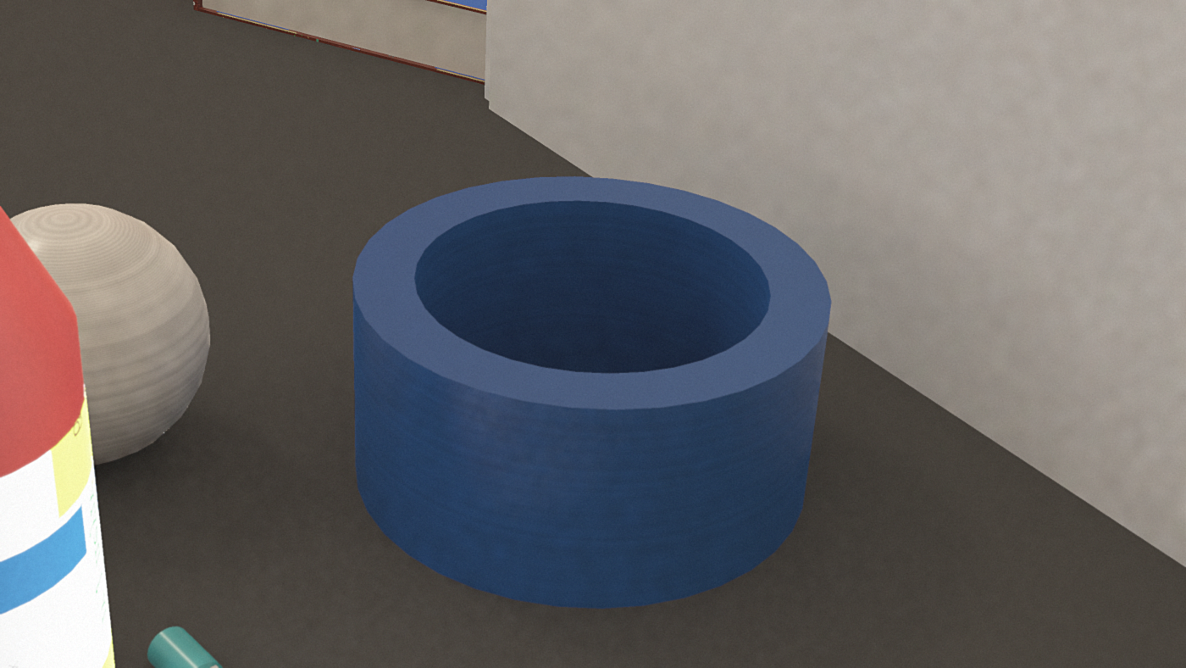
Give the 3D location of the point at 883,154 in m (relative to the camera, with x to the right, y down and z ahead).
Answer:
(0.070, -0.043, 0.426)

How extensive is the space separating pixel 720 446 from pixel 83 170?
254mm

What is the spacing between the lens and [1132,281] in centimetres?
37.3

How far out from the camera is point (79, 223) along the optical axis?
14.51 inches

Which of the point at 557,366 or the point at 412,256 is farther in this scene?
the point at 557,366

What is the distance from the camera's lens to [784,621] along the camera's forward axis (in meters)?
0.358

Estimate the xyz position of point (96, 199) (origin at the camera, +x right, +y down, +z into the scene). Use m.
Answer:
(-0.141, -0.038, 0.502)

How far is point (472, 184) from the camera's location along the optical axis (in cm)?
52.5

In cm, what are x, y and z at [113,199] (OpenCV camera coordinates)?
(-13.6, -3.8, 50.3)

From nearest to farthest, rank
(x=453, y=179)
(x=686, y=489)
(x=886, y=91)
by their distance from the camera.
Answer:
(x=686, y=489)
(x=886, y=91)
(x=453, y=179)

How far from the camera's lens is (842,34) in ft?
1.402

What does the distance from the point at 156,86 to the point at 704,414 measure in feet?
0.988

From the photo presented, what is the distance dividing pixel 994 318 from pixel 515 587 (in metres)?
0.132

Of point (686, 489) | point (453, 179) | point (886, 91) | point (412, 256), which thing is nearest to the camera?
point (686, 489)

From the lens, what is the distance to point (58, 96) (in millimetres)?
563

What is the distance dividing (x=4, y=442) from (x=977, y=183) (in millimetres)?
232

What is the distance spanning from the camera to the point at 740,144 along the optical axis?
0.471 meters

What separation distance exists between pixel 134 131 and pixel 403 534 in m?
0.227

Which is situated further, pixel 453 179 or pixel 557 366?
pixel 453 179

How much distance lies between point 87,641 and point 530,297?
0.525 feet

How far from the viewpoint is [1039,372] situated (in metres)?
0.402

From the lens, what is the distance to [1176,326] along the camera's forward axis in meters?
0.367
